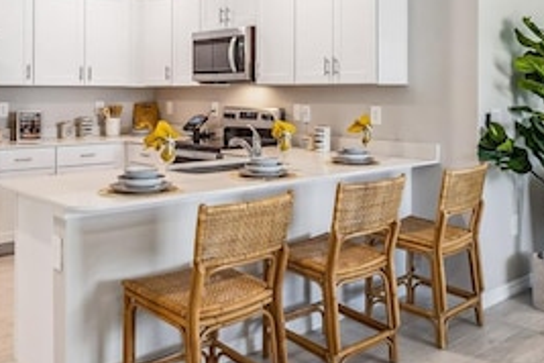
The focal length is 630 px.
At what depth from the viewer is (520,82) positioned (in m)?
3.89

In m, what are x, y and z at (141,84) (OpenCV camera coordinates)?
(-1.27, -0.97, 6.20)

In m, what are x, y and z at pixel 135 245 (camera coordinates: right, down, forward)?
(-0.60, 0.27, 2.93)

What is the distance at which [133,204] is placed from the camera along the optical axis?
2603mm

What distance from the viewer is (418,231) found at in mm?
3539

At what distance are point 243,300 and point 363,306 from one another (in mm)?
1608

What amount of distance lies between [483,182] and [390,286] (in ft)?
2.97

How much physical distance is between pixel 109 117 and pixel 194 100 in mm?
866

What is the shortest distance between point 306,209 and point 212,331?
3.48 feet

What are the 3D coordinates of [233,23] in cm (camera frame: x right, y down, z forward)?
(-31, -127, 494)

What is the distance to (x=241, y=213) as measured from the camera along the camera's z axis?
243 centimetres

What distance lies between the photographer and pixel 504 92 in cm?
399

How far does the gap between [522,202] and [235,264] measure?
258cm

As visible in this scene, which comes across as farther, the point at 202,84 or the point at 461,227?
the point at 202,84

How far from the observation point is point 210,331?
2.72m

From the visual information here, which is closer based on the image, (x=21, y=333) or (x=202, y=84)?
(x=21, y=333)

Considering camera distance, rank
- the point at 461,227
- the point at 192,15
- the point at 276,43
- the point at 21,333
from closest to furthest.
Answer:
1. the point at 21,333
2. the point at 461,227
3. the point at 276,43
4. the point at 192,15

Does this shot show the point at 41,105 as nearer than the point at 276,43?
No

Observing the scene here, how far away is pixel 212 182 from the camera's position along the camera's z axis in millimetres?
3137

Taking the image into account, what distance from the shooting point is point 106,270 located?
286 cm

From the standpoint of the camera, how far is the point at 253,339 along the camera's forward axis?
342cm

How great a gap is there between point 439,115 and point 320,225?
42.1 inches

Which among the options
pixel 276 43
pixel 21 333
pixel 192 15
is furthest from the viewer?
pixel 192 15
